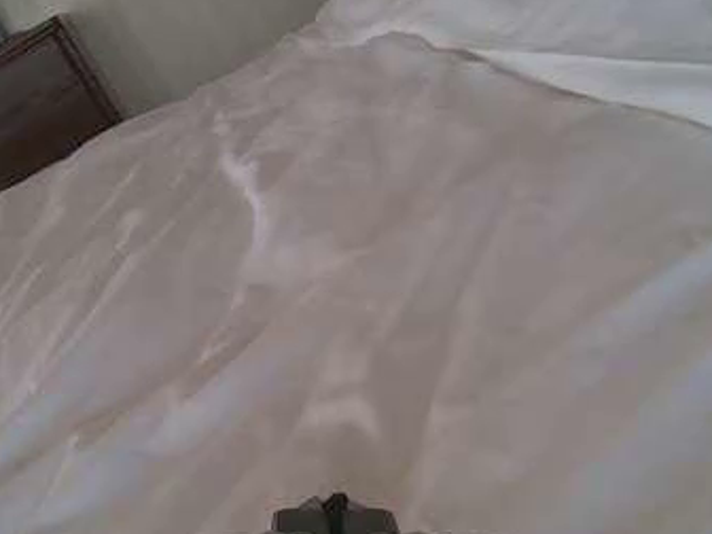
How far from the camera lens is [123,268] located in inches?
27.70

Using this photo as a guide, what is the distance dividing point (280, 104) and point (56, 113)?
2.14 meters

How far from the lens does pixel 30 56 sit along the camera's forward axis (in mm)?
2835

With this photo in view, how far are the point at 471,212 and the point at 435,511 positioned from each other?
0.650 feet

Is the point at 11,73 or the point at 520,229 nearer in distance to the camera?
the point at 520,229

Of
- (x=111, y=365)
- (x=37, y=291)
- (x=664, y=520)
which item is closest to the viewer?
(x=664, y=520)

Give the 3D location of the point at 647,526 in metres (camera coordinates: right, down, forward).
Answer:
(0.087, 0.078, 0.250)

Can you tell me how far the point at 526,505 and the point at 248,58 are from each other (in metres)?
3.36

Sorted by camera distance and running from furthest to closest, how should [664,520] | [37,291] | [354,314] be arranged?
[37,291] > [354,314] > [664,520]

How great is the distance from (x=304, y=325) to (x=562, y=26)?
0.30m

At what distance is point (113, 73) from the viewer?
3.38 m

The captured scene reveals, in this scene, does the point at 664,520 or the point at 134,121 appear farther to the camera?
the point at 134,121

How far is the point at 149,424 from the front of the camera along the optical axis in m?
0.44

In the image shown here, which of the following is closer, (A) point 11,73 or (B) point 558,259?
(B) point 558,259

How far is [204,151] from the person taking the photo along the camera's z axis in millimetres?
1028

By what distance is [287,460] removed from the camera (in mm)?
367

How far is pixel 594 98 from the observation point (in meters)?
0.54

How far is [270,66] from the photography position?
4.584ft

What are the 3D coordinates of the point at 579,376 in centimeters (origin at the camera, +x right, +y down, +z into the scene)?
(8.4, 4.2, 31.9)

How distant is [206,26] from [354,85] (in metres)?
2.76

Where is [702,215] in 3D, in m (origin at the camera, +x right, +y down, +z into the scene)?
(0.146, -0.021, 0.366)

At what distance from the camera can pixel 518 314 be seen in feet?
1.21

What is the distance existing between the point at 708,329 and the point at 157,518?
24.6 centimetres
